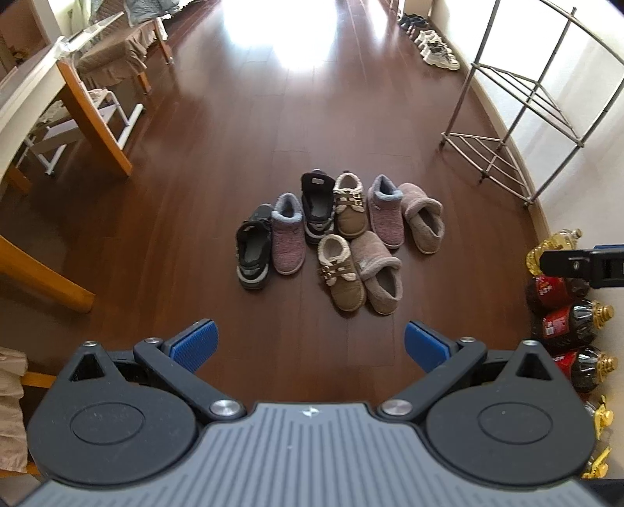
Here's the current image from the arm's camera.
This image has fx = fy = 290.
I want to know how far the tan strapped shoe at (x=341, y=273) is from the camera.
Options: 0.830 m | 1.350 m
0.830 m
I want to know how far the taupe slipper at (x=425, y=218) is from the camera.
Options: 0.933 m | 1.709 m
0.933 m
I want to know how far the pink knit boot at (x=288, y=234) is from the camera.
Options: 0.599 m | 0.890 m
0.890 m
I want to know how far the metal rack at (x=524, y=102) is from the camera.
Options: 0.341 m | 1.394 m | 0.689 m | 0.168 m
0.689 m
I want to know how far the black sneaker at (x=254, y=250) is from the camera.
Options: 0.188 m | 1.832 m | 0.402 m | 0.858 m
0.858 m
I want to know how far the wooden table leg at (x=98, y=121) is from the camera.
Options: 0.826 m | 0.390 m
0.826 m
